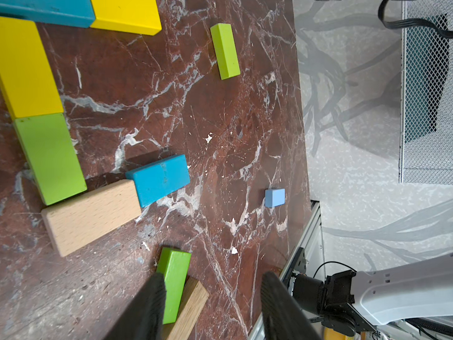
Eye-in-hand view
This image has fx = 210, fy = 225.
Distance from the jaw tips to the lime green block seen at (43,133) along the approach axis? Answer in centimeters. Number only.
5.9

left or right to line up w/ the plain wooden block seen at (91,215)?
left

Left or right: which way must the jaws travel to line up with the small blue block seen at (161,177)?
left

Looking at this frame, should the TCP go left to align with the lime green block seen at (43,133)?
Yes

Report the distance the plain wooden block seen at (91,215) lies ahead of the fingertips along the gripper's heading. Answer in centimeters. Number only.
5.3

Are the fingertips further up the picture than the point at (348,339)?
Yes

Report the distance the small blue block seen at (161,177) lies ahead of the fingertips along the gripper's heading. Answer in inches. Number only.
4.1

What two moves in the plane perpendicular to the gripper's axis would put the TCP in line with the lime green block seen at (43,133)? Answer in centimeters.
10.2 left, 4.7 up

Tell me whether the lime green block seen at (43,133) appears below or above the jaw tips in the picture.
Above

